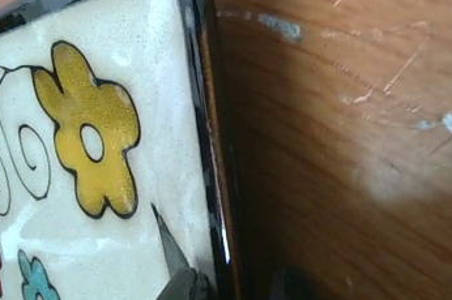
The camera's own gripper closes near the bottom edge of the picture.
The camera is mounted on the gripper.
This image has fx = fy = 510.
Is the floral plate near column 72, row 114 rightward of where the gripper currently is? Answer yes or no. No
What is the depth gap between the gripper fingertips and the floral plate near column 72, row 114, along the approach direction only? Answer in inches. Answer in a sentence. In the pointing direction, the distance still to close between the jaws and the floral plate near column 72, row 114 is 2 inches.
